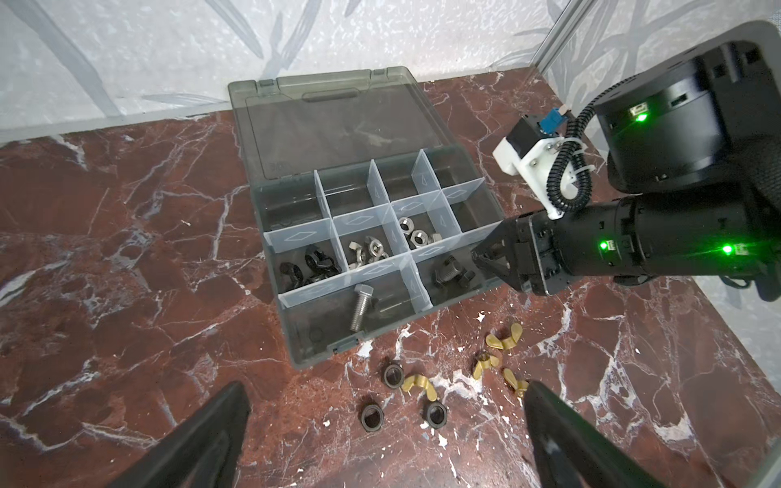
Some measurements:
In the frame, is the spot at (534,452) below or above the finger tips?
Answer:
The spot at (534,452) appears below the finger tips in the frame.
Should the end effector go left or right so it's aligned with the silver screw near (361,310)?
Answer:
Left, that's it.
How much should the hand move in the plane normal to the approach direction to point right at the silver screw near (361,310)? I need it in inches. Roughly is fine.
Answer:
Move 1in to the left and 5in down.
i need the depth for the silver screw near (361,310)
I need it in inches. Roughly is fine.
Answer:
About 12in.
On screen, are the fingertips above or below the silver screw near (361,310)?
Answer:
In the photo, the fingertips are below the silver screw near (361,310).
